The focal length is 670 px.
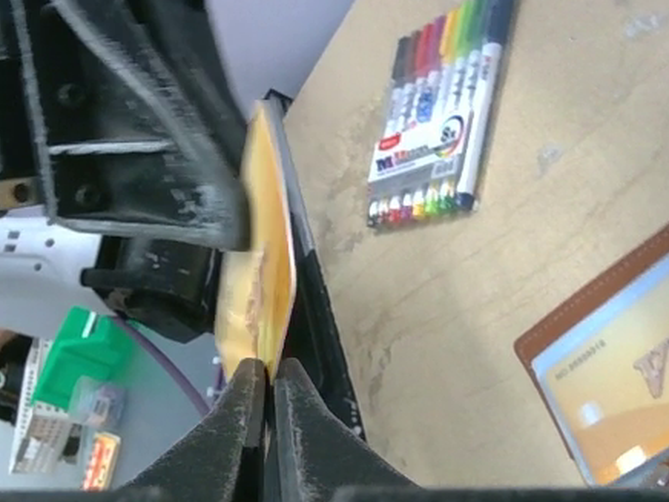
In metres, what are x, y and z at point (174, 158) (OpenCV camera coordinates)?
(-0.041, -0.023, 0.167)

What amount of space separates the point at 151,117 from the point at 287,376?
0.279ft

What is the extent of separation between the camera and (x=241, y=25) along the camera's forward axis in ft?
2.17

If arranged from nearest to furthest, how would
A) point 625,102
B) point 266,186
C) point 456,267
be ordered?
point 266,186
point 625,102
point 456,267

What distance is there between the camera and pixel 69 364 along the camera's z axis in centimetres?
83.4

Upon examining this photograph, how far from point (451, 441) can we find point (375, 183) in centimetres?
18.8

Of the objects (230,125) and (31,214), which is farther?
(31,214)

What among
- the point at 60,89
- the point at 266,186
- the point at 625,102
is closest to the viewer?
the point at 266,186

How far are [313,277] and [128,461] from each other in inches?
15.51

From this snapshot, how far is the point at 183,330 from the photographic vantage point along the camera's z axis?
0.45 metres

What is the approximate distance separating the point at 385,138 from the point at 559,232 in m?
0.17

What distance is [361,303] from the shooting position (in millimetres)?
444

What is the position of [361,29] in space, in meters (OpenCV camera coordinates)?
(0.021, -0.188, 0.589)

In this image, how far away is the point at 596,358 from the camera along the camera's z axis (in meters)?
0.27

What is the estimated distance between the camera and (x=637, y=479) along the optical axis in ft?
0.77

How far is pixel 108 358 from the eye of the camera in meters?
0.84

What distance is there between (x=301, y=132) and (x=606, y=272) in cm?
39.5

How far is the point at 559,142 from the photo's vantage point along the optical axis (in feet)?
1.12

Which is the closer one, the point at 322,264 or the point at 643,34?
the point at 643,34

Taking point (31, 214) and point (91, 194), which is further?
point (31, 214)

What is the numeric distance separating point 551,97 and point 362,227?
6.40 inches

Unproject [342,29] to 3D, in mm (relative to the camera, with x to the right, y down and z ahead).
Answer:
(6, -200, 625)

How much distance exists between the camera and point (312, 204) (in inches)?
21.98
